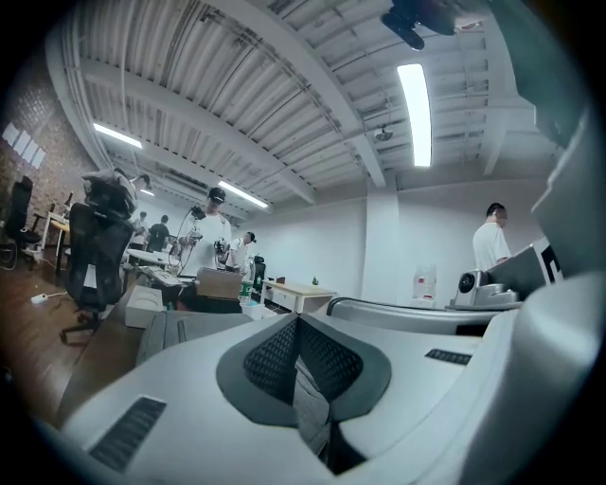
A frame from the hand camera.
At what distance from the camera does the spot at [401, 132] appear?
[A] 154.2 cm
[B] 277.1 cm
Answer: [A] 154.2 cm
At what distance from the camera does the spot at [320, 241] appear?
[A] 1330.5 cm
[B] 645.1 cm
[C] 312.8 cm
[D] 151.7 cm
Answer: [C] 312.8 cm
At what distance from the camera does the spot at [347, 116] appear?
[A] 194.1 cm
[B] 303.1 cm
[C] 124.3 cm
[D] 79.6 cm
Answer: [C] 124.3 cm
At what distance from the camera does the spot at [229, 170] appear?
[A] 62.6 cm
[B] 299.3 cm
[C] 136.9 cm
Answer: [B] 299.3 cm
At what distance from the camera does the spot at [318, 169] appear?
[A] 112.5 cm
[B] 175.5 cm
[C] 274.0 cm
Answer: [C] 274.0 cm
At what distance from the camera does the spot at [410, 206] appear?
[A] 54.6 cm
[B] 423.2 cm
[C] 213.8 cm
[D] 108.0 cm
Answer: [C] 213.8 cm
